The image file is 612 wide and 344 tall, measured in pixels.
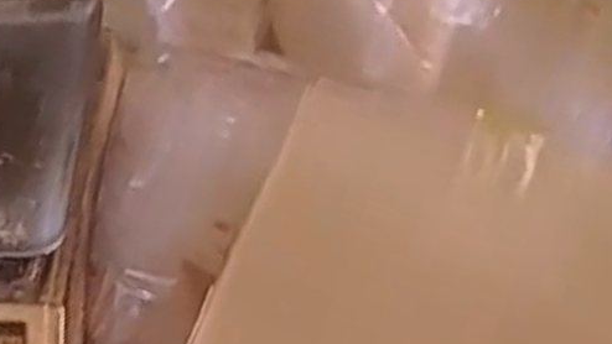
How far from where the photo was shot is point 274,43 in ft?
2.49

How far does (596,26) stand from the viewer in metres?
0.78

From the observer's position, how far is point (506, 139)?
70.0 centimetres

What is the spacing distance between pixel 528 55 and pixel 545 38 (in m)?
0.02

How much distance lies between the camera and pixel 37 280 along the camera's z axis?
0.54 metres

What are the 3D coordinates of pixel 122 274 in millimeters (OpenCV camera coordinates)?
(-121, 67, 617)

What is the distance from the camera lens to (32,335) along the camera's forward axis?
1.710 ft

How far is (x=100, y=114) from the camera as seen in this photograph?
2.101 feet

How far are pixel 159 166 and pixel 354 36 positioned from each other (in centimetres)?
16.8

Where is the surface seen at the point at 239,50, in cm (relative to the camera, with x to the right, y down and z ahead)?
(-5.2, -9.6, 74.6)

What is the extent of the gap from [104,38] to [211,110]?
0.337ft

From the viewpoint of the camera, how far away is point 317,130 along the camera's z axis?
71.4cm

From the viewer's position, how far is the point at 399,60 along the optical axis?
70.2cm

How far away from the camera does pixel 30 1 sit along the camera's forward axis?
0.66 metres

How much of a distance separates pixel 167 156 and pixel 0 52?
0.460 feet

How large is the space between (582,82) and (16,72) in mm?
422

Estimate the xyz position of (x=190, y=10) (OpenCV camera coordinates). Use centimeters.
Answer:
(-8.7, -12.1, 70.8)
